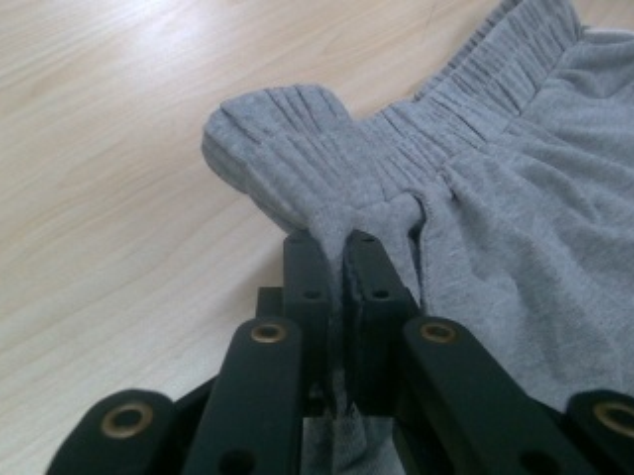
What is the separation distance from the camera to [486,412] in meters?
0.056

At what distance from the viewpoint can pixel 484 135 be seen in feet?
0.743

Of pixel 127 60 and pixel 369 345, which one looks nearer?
pixel 369 345

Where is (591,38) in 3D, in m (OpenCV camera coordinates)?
(0.157, -0.115, 0.257)

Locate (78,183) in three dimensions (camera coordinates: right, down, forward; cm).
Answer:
(-11.7, -2.7, 20.2)

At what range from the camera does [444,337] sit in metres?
0.073

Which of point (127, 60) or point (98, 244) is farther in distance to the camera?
point (127, 60)

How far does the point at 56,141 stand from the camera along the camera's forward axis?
0.689ft

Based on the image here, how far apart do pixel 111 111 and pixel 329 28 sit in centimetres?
14.1

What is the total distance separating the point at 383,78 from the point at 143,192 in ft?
0.500

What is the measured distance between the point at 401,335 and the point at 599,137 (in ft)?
0.708

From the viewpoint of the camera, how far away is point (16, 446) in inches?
6.09

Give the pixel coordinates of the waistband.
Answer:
[304, 169]

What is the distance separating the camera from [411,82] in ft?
0.847

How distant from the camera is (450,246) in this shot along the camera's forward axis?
0.632 ft

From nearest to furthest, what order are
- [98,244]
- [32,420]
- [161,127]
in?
1. [32,420]
2. [98,244]
3. [161,127]

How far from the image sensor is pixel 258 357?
0.218 ft

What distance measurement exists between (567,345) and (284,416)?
0.169 meters
